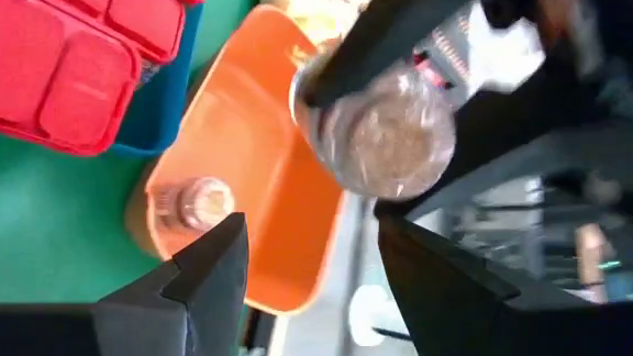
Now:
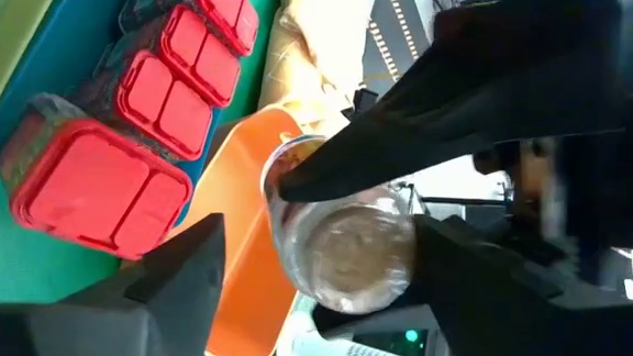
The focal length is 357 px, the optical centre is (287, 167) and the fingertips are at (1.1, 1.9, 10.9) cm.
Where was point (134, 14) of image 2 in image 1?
out of view
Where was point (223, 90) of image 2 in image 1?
out of view
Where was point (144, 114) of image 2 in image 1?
[87, 2]
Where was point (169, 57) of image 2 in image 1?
out of view
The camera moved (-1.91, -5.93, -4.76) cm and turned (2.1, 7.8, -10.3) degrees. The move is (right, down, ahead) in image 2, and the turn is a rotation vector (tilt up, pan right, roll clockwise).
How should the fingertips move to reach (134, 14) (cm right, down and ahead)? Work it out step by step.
In image 1: out of view, so can't triangulate
Depth by eye: about 25.7 cm
Right of the camera = (x - centre x) * depth / focal length = (134 - 287) * 25.7 / 357 = -11.0 cm
Down from the camera = (y - centre y) * depth / focal length = (14 - 167) * 25.7 / 357 = -11.0 cm
From the fingertips = (right, down, depth) - fingertips = (-11.0, -11.0, 25.7) - (1.1, 1.9, 10.9) = (-12.1, -12.9, 14.8) cm
Between the fingers? no
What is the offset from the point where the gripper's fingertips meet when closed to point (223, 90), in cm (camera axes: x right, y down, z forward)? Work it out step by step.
In image 1: out of view, so can't triangulate
Depth by eye: about 25.3 cm
Right of the camera = (x - centre x) * depth / focal length = (223 - 287) * 25.3 / 357 = -4.5 cm
Down from the camera = (y - centre y) * depth / focal length = (90 - 167) * 25.3 / 357 = -5.5 cm
From the fingertips = (right, down, depth) - fingertips = (-4.5, -5.5, 25.3) - (1.1, 1.9, 10.9) = (-5.6, -7.4, 14.4) cm
Between the fingers? no
